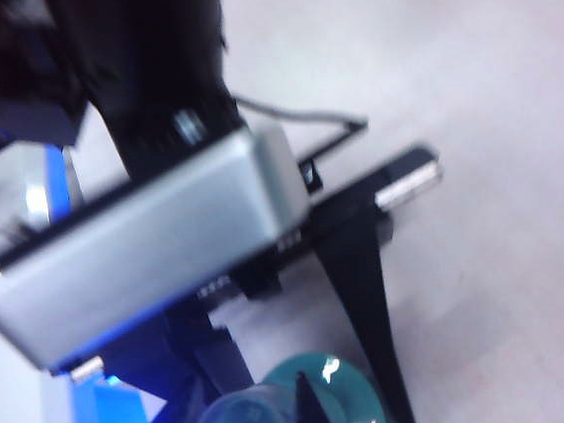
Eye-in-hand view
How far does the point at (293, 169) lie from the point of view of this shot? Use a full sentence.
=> From where the picture was taken, the point at (293, 169) is about 4.0 in away.
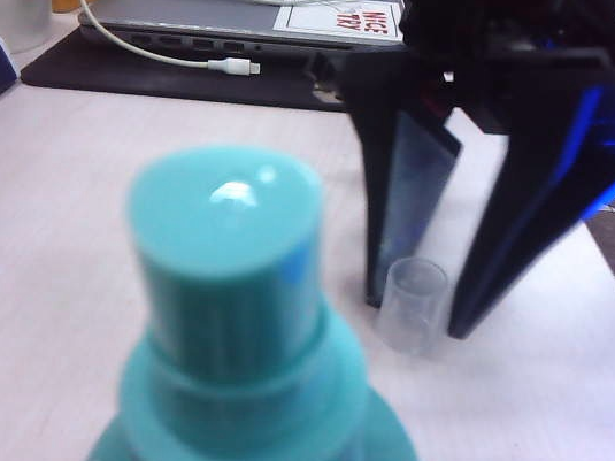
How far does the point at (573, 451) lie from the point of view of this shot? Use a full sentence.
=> From where the picture was taken, the point at (573, 451) is about 5.7 in away.
